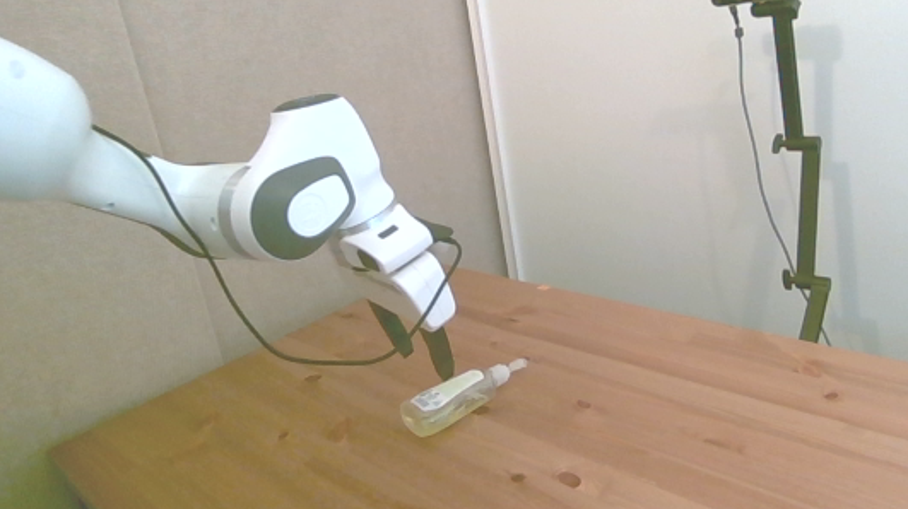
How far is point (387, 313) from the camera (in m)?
0.825
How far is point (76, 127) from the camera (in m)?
0.468
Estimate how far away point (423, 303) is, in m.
0.691
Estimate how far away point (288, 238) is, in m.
0.608
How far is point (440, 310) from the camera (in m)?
0.704
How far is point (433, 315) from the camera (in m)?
0.699
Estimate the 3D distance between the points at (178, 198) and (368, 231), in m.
0.180
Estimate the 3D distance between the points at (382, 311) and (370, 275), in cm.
7.4
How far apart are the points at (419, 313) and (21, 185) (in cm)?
35.5
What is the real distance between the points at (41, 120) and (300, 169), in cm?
21.0
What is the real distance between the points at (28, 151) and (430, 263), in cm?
35.5
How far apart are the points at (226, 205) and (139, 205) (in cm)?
7.9
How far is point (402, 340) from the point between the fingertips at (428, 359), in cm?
4.4
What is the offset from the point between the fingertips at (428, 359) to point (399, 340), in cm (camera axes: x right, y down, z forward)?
-3.9, -1.9, 1.6
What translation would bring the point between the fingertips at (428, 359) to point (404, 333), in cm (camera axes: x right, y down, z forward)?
-3.3, -2.7, 2.0
